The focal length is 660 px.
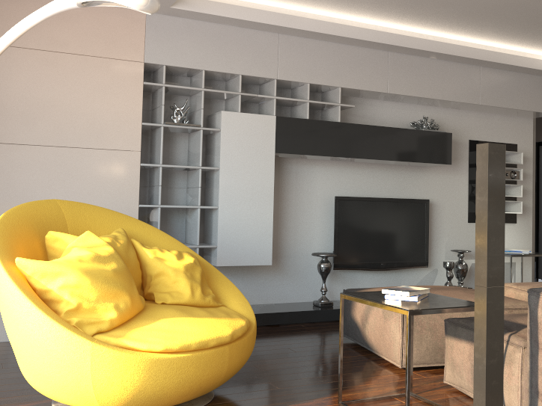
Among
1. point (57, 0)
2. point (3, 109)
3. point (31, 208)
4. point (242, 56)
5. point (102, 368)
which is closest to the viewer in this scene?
point (57, 0)

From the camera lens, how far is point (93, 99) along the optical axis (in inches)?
200

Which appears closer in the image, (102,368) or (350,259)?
(102,368)

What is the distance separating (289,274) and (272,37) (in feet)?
7.07

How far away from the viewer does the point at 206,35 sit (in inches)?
213

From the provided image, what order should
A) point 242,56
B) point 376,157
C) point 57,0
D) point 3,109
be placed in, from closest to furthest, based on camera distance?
point 57,0 → point 3,109 → point 242,56 → point 376,157

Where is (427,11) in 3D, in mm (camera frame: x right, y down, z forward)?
(1325, -1630, 5449)

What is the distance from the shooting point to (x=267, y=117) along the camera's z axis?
5.64 m

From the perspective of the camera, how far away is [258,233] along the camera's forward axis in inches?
221

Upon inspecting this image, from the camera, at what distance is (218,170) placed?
5.50 metres

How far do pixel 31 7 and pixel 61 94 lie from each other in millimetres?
655

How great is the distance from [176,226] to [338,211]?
1527mm

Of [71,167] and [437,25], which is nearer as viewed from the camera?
[71,167]

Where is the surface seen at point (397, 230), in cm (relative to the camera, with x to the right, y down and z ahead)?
(125, 28, 646)

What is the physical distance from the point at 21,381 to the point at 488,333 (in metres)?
2.58

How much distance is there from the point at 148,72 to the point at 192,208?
3.92 ft

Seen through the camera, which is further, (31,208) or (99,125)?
(99,125)

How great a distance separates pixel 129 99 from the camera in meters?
5.18

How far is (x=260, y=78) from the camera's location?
18.5ft

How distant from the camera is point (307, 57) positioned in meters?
5.79

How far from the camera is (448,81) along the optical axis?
6412 millimetres

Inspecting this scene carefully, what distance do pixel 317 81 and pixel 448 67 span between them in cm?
151

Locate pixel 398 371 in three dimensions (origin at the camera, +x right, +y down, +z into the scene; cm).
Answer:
(78, 104, 402)
